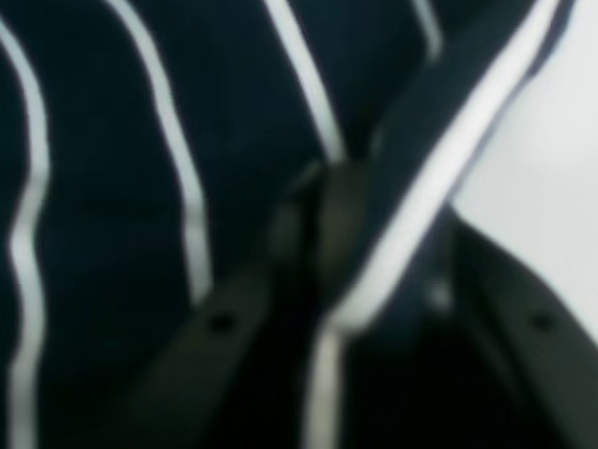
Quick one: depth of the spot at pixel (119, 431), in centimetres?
7.0 cm.
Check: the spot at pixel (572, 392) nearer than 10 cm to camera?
Yes.
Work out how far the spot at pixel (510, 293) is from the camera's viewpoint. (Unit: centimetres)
8.5 cm.
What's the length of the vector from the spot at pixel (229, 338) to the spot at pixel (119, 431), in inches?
0.7 in.
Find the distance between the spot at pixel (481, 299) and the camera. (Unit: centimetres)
8.6 cm.
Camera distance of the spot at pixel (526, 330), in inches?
3.1 in.
